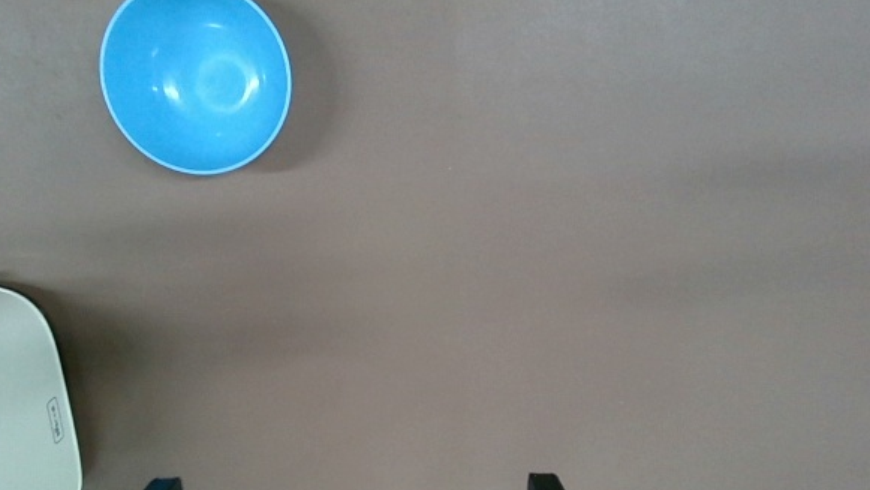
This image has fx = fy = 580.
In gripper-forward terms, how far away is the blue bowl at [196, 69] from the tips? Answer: 302 millimetres
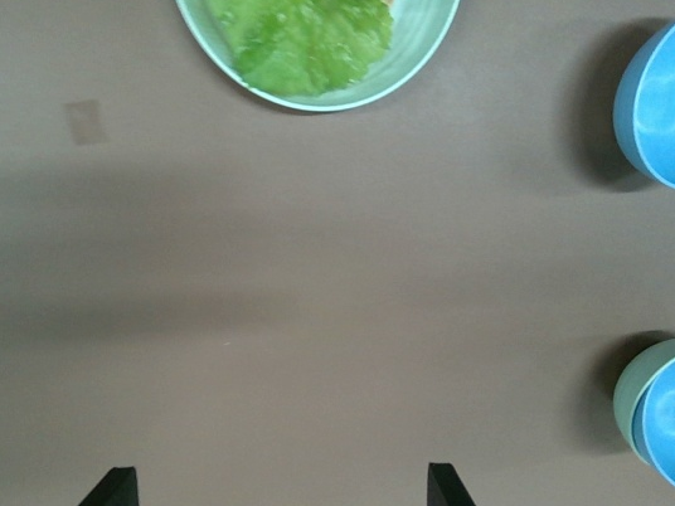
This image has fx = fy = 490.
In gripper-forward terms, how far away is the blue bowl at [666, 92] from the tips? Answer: 236 millimetres
